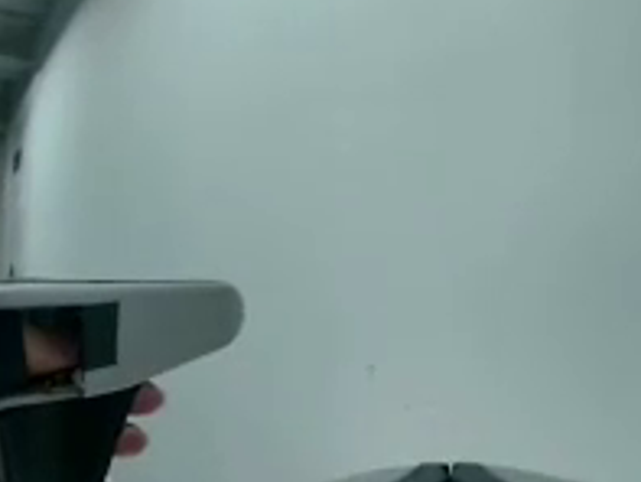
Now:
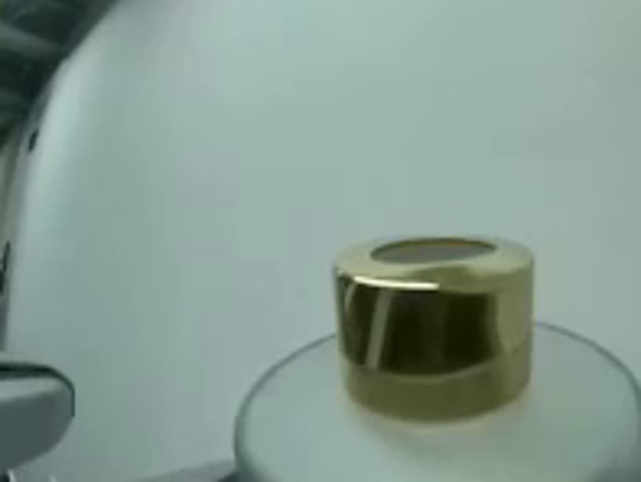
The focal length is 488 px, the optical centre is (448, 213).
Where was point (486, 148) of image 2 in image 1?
[463, 57]
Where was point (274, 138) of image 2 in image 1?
[264, 91]
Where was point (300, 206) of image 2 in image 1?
[298, 147]
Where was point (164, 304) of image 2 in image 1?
[178, 272]
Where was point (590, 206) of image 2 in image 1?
[564, 89]
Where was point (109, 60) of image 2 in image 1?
[83, 60]
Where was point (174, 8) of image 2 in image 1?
out of view
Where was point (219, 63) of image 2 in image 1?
[198, 36]
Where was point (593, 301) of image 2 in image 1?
[578, 171]
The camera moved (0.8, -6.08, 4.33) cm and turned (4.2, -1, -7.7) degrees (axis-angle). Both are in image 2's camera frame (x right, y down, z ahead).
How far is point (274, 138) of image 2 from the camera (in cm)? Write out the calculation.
In image 1: (264, 91)
Lens distortion: too large to triangulate
Estimated depth ≈ 70.5 cm
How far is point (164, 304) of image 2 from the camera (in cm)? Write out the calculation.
In image 1: (178, 272)
Lens distortion: too large to triangulate
Estimated depth ≈ 82.4 cm
